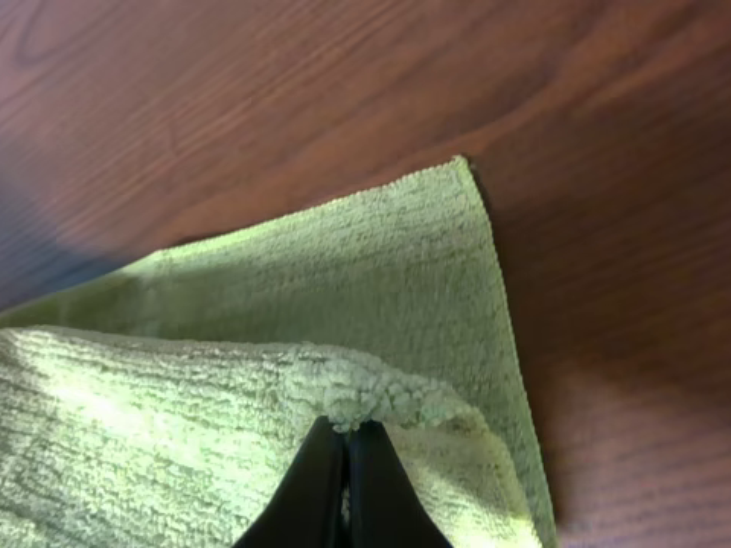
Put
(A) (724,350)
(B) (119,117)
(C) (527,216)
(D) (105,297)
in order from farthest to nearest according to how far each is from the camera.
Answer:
(B) (119,117) > (D) (105,297) > (C) (527,216) > (A) (724,350)

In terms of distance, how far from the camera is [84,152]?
0.285 m

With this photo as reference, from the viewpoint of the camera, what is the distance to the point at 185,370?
0.168m

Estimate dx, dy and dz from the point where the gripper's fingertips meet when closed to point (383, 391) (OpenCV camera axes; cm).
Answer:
(0.9, -0.5, 2.7)

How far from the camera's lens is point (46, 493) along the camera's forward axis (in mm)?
199

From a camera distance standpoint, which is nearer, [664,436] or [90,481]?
[664,436]

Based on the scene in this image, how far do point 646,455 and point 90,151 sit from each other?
12.05 inches

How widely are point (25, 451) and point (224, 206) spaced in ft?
0.445

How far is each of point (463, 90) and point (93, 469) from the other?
8.23 inches

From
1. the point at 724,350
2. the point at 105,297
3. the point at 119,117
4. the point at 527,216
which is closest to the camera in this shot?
the point at 724,350

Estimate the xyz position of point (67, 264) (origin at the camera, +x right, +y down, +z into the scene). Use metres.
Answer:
(-0.171, -0.006, 0.275)

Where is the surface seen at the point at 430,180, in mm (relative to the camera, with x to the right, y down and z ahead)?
(24, -35, 184)

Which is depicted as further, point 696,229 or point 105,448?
point 105,448

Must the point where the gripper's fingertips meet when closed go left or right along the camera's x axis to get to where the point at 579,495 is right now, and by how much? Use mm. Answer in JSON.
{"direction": "right", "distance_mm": 67}

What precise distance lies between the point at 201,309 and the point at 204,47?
13.8 centimetres

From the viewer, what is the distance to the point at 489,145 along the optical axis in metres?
0.177

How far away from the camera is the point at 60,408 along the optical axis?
203 mm

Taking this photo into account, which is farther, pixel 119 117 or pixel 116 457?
pixel 119 117

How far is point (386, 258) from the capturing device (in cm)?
18.5

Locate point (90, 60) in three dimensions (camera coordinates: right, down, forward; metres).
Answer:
(-0.172, -0.134, 0.299)

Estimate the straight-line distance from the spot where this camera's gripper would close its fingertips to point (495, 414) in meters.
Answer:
0.081

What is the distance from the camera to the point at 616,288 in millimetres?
152

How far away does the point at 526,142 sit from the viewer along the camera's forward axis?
0.562 ft

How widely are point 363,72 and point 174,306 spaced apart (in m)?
0.137

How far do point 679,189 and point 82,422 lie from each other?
0.233 metres

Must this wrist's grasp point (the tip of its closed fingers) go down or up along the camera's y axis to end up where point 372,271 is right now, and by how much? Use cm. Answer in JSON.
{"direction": "up", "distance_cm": 3.5}

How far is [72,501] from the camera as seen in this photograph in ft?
0.643
